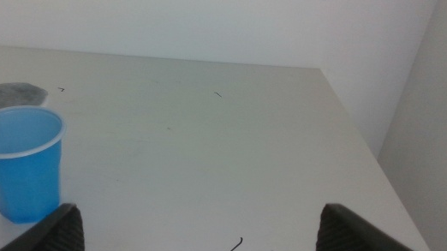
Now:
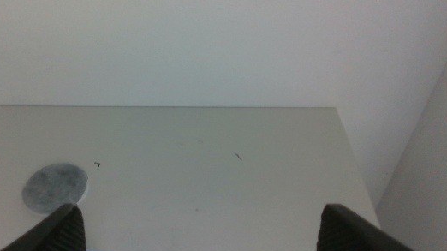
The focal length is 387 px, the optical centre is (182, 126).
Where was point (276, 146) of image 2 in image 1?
[259, 90]
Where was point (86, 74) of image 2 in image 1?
[63, 11]
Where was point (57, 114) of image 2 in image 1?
[25, 52]
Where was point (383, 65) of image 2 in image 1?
[368, 27]
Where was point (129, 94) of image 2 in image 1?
[106, 41]
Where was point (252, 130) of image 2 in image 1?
[234, 79]
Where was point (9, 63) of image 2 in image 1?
out of view
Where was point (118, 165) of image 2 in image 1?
[85, 91]
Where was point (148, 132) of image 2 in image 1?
[122, 72]
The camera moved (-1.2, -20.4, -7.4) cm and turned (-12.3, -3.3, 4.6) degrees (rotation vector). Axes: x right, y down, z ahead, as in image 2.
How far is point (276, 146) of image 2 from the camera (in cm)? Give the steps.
Match in image 1: (259, 90)
Lens distortion: small
Without the rotation = (259, 90) rotated by (12.3, 3.3, -4.6) degrees = (280, -5)
Shift in y = -5 - 146 = -151 px
Pixels from centre = -5 - 126 = -131 px
Depth = (focal length · move down - pixels from centre · move ahead) / shift = (387 · (-20.4) - (-131) · (-7.4)) / (-151) = (-7894.8 - 969.4) / (-151) = -8864.2 / (-151) = 58.7 cm
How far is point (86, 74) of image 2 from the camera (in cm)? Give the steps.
Match in image 1: (63, 11)
Lens distortion: small
Without the rotation = (63, 11) rotated by (12.3, 3.3, -4.6) degrees = (65, -74)
Shift in y = -74 - 74 = -148 px
Pixels from centre = -74 - 126 = -200 px
Depth = (focal length · move down - pixels from centre · move ahead) / shift = (387 · (-20.4) - (-200) · (-7.4)) / (-148) = (-7894.8 - 1480) / (-148) = -9374.8 / (-148) = 63.3 cm
